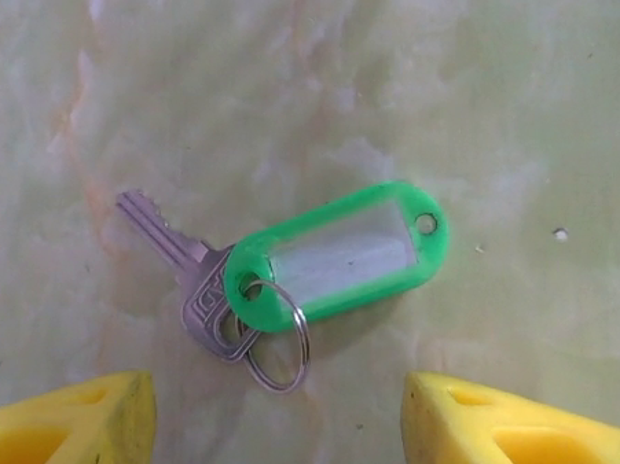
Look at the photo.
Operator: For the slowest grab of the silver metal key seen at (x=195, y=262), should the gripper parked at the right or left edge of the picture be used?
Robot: Right
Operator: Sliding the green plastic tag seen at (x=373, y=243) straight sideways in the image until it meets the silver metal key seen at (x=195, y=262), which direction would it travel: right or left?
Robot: Left
